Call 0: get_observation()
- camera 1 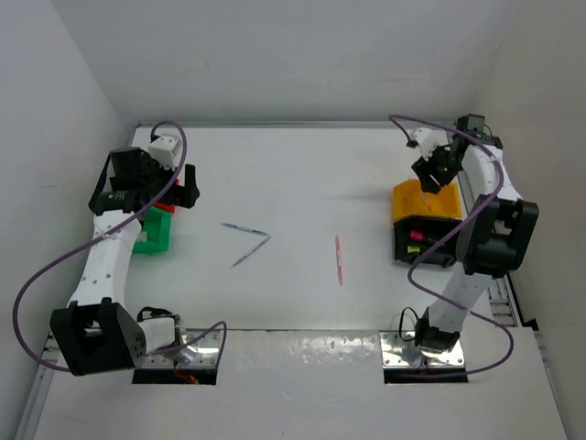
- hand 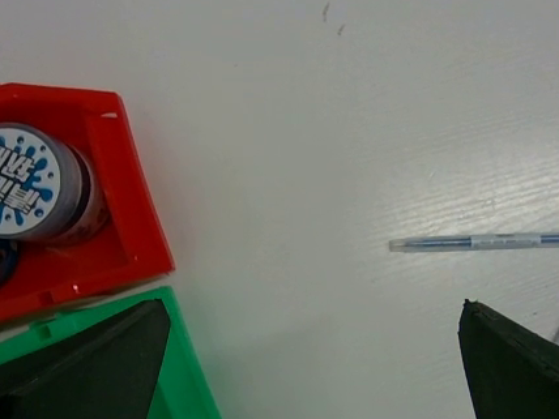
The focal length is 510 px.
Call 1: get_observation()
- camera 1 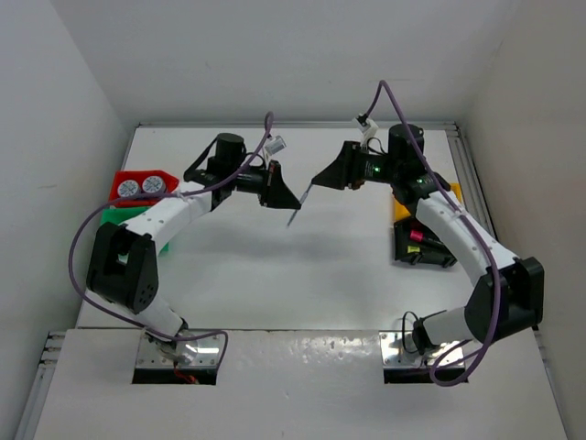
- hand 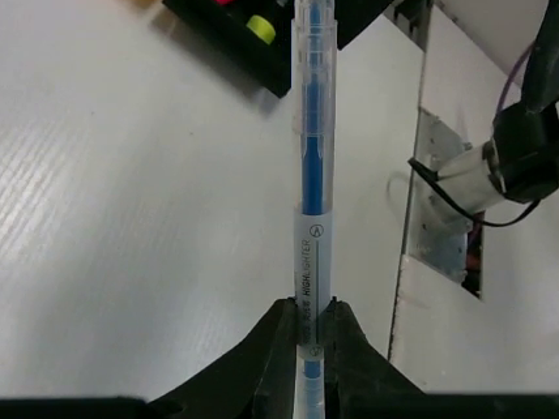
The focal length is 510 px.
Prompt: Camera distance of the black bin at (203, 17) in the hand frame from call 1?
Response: Roughly 0.423m from the viewpoint.

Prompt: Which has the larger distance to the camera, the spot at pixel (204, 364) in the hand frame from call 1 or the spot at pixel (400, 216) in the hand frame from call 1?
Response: The spot at pixel (400, 216) in the hand frame from call 1 is further away.

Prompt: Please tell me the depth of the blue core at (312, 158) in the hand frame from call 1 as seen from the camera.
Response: I'd estimate 0.120m.

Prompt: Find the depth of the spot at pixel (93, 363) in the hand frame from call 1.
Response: Roughly 0.317m from the viewpoint.

